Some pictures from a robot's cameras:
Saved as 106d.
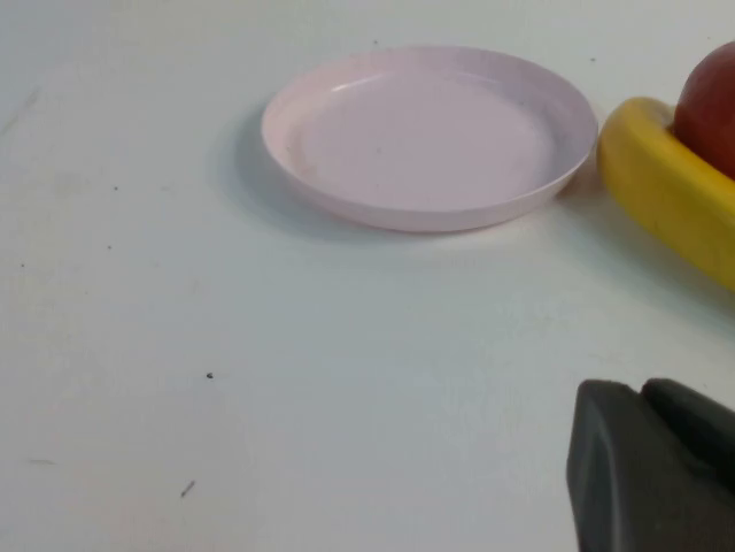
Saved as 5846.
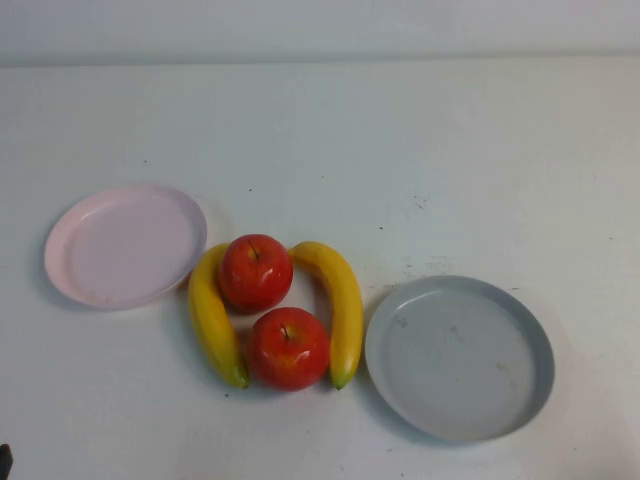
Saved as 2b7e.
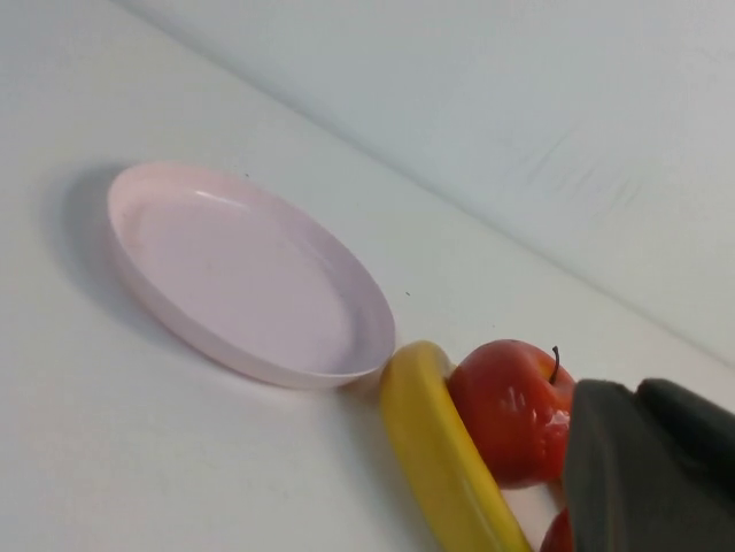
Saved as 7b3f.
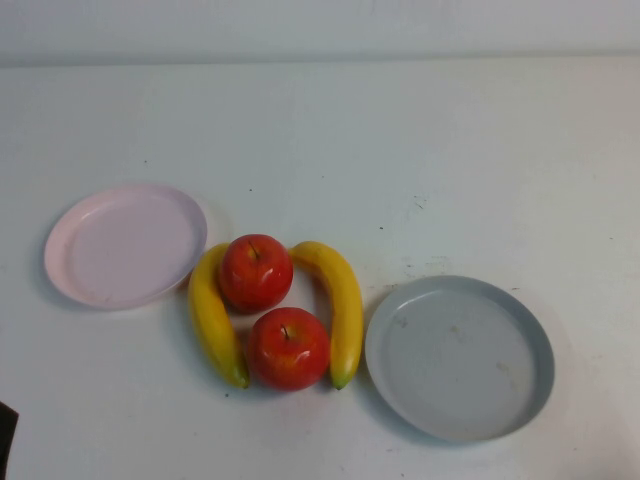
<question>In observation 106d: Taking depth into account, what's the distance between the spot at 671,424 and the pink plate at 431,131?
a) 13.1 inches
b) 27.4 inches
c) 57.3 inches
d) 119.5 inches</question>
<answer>a) 13.1 inches</answer>
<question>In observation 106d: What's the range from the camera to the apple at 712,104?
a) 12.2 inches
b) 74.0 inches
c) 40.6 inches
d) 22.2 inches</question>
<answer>a) 12.2 inches</answer>
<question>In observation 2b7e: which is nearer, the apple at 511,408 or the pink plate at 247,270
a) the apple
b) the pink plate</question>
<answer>a) the apple</answer>
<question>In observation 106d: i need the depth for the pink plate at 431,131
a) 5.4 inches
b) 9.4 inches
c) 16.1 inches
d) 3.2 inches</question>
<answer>c) 16.1 inches</answer>
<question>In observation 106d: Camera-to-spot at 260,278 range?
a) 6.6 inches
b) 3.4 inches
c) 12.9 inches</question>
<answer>c) 12.9 inches</answer>
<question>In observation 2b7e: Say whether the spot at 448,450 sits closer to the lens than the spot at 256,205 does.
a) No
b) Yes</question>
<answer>b) Yes</answer>
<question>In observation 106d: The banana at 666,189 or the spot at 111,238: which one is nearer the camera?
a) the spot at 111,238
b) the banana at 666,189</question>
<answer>b) the banana at 666,189</answer>
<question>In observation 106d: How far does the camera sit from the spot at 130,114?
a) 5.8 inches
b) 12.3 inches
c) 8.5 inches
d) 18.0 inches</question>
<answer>d) 18.0 inches</answer>
